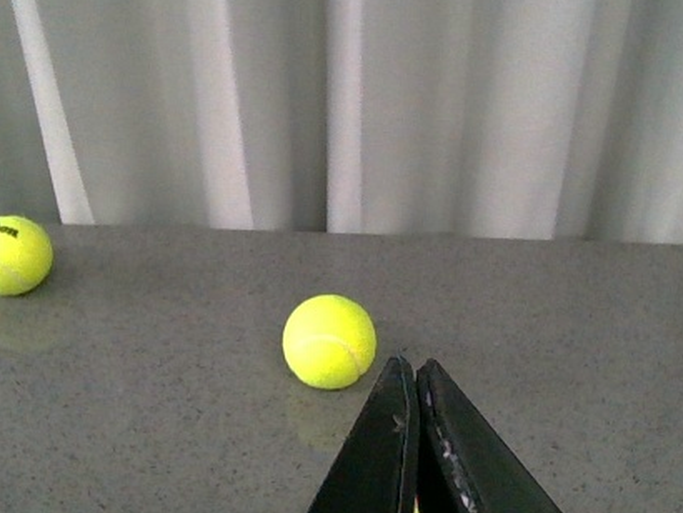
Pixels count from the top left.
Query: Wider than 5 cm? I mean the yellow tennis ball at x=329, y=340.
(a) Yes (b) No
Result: (a) Yes
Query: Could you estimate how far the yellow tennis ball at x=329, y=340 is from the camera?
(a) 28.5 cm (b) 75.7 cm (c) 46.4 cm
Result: (c) 46.4 cm
